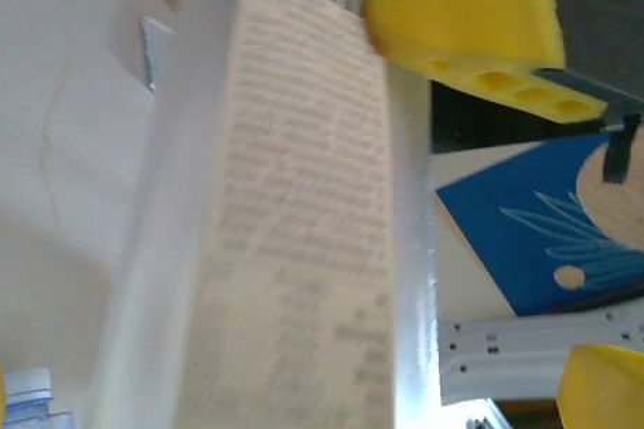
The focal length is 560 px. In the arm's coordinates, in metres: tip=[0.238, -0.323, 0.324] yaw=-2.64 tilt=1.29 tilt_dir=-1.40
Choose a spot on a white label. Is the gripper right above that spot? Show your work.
White label: at (305, 255)
Going straight down, the gripper lands at: (279, 376)
Gap right in the picture ~ -0.009 m, after correcting for the viewing angle (in raw pixels, the point is right of the landing spot)
Gap up in the picture ~ 0.014 m
Picture right, in the arm's axes = (cos(yaw), sin(yaw)) = (cos(-2.64), sin(-2.64)) = (-0.877, -0.481)
Picture up, in the arm's axes = (-sin(yaw), cos(yaw)) = (0.481, -0.877)
Move = gap right * picture right + gap up * picture up = -0.009 * (-0.877, -0.481) + 0.014 * (0.481, -0.877) = (0.015, -0.008) m
Target = tip + move = (0.238, -0.323) + (0.015, -0.008) = (0.253, -0.331) m
Length of the move = sqrt(0.015**2 + (-0.008)**2) = 0.017 m
Lined up (within 0.02 m)? 0.017 < 0.02, so yes
